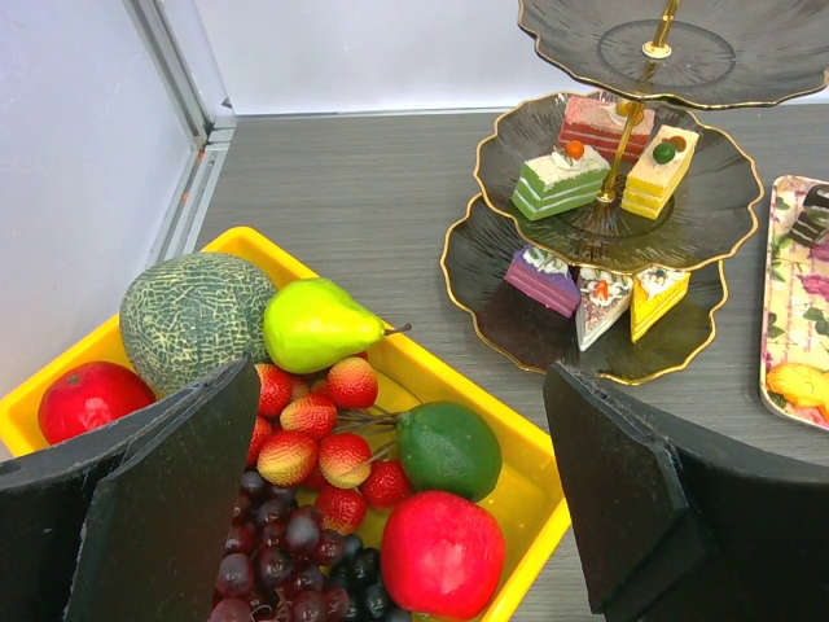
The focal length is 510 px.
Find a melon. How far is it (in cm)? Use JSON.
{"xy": [194, 307], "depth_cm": 34.9}
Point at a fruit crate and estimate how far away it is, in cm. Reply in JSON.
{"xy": [527, 506], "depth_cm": 37.1}
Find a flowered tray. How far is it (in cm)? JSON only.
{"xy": [795, 303], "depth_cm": 45.9}
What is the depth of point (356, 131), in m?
0.63
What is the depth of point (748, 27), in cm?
29.1
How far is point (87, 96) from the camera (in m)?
0.48
